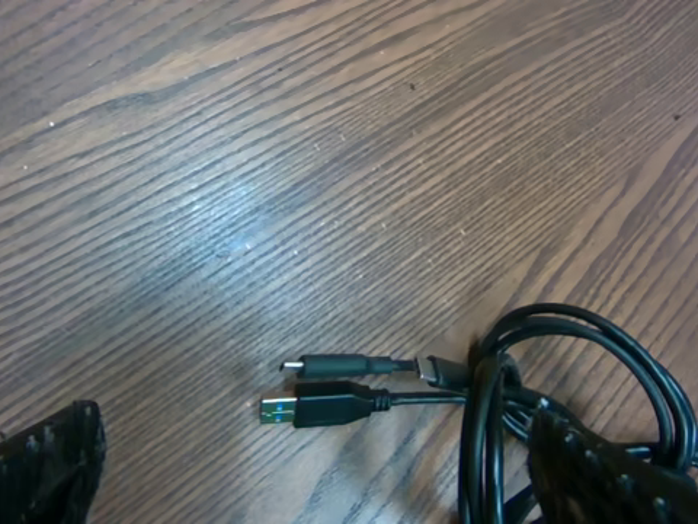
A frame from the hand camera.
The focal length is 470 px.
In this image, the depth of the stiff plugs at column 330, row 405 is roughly 17 centimetres.
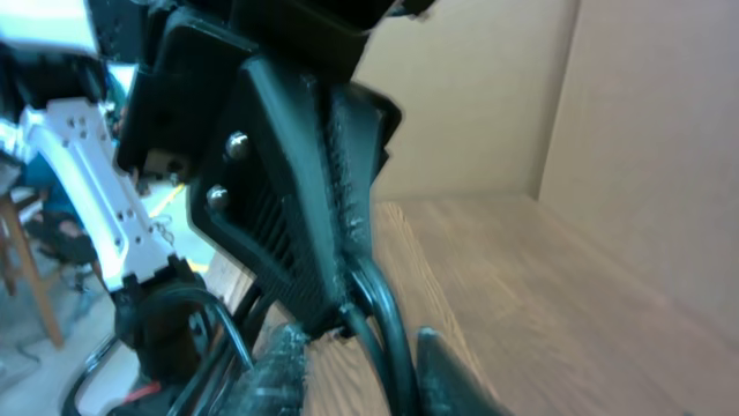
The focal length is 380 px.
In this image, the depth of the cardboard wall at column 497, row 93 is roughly 97 centimetres.
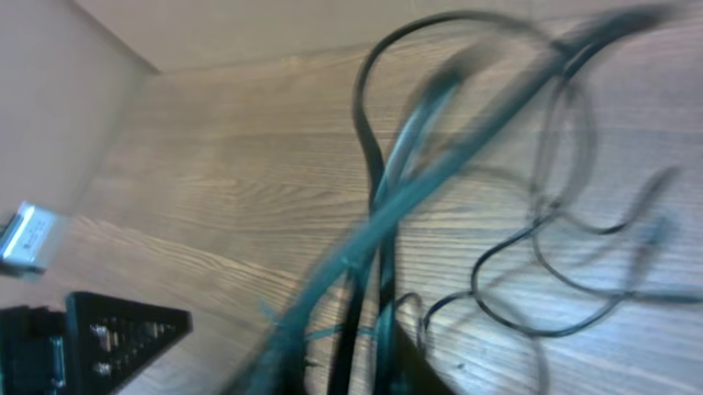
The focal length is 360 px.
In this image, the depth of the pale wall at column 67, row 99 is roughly 77 centimetres.
